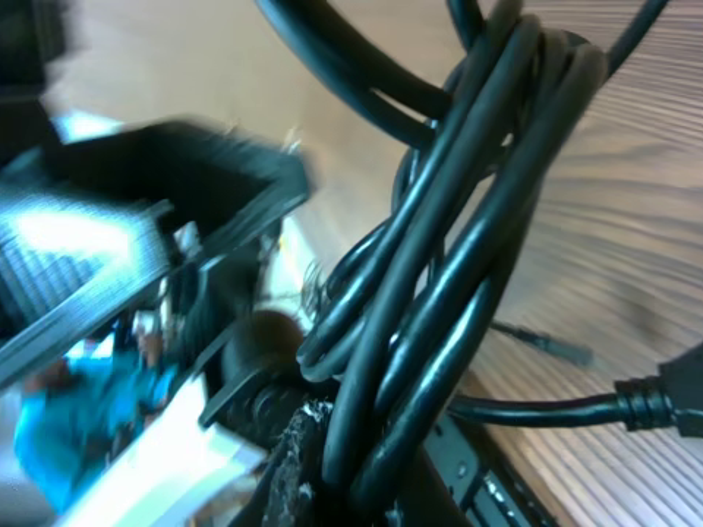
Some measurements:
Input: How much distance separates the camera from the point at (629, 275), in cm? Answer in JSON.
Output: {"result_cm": 24.0}
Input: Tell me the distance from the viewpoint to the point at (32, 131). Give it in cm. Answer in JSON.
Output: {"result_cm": 16.2}
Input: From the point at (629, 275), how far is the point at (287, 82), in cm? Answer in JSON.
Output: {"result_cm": 67.1}
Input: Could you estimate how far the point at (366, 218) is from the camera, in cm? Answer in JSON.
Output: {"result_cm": 53.1}
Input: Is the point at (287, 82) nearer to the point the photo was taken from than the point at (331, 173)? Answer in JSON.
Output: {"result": false}
